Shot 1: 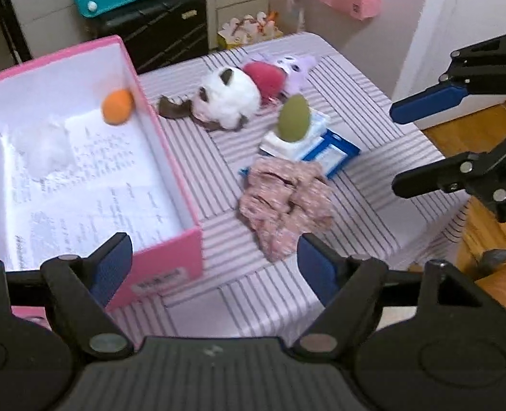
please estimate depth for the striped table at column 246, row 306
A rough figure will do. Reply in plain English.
Around 34 centimeters.

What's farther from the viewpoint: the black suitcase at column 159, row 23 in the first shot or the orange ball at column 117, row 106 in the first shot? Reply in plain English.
That's the black suitcase.

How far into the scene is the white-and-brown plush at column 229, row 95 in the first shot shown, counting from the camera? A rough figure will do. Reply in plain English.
Around 41 centimeters.

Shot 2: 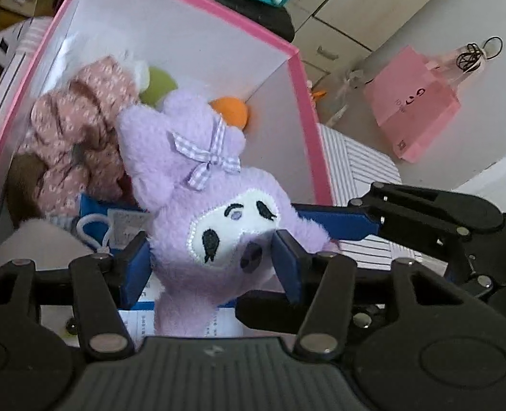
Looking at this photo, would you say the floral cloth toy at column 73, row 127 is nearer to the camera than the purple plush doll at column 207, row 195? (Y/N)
N

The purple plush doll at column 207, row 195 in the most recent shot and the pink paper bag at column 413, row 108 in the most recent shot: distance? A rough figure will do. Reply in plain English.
106 centimeters

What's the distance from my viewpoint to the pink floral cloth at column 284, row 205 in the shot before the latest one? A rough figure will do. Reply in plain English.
About 36 centimeters from the camera.

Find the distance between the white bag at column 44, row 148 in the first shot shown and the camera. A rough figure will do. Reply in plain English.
Estimated at 37 centimeters.

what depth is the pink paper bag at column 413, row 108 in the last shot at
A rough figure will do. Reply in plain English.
Around 103 centimeters.

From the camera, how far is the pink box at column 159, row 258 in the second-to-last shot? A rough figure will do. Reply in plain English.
26 centimeters, roughly.

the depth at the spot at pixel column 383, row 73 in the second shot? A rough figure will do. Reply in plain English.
It's roughly 112 centimeters from the lens.

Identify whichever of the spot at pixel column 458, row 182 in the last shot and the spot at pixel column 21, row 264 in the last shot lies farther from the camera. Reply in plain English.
It's the spot at pixel column 458, row 182 in the last shot.

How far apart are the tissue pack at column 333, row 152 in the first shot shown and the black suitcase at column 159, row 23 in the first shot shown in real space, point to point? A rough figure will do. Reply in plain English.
Looks like 74 centimeters.

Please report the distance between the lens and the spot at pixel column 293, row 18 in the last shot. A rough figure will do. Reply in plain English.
Close to 109 centimeters.

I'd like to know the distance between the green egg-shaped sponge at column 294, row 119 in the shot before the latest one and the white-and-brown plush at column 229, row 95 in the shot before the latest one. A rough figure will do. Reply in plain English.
8 centimeters

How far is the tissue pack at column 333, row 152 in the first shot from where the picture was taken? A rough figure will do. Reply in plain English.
Its depth is about 43 centimeters.

